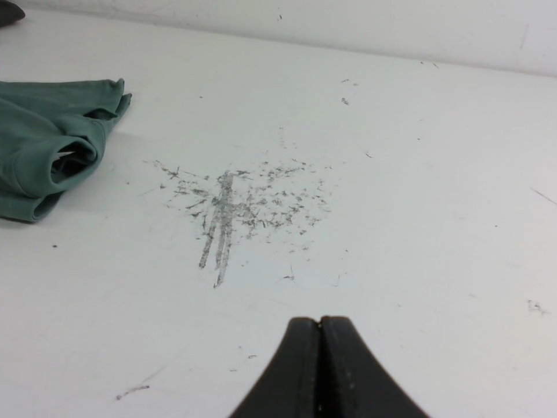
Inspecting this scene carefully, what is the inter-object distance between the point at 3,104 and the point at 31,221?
0.431 ft

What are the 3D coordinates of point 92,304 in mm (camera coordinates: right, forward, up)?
(-114, 328, -59)

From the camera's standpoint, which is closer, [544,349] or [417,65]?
[544,349]

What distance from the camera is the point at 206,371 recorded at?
0.949 ft

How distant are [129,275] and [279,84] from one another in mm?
372

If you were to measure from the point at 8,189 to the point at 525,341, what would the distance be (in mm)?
358

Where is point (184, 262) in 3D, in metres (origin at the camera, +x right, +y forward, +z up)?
(-0.065, 0.364, -0.037)

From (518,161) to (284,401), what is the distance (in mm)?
501

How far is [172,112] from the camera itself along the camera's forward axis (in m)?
0.56

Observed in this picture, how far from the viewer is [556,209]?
1.461 feet

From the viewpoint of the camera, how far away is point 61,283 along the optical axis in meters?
0.34

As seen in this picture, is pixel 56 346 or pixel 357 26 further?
pixel 357 26

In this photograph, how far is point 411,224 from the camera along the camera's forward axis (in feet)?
1.36

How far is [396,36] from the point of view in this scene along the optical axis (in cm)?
75.2

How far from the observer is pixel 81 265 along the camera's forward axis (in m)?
0.36

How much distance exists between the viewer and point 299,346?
0.10m

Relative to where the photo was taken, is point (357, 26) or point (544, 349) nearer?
point (544, 349)

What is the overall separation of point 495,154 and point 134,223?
0.35m

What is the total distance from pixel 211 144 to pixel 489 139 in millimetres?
292

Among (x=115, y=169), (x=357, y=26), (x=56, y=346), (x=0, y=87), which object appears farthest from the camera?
(x=357, y=26)

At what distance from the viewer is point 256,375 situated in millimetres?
288

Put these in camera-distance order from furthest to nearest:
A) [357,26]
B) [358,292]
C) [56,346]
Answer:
[357,26]
[358,292]
[56,346]

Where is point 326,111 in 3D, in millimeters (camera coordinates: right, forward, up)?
(54, 590, 110)
